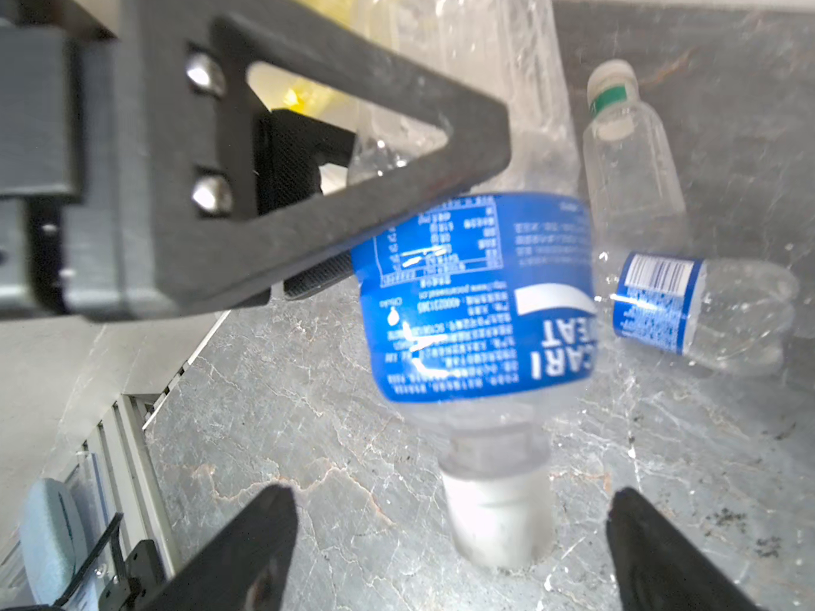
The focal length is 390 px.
Question: Suppose a sound pulse were emitted from the camera. Which would it hit later, the plastic bottle at x=705, y=317 or the blue label at x=479, y=303? Return JSON.
Answer: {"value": "the plastic bottle"}

Question: Would a gripper moving from the plastic bottle at x=705, y=317 to the blue label at x=479, y=303 need to go rightward in the frame? Return JSON.
Answer: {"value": "no"}

Question: In a camera frame with z pointing forward, is the z-offset from the blue label at x=479, y=303 to the plastic bottle at x=705, y=317 negative or positive? Return JSON.
Answer: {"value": "positive"}

Question: Sweeping your eyes across this photo in one direction, from which side, right or left, should you start so that the blue label at x=479, y=303 is seen before the plastic bottle at x=705, y=317? Return JSON.
Answer: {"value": "left"}

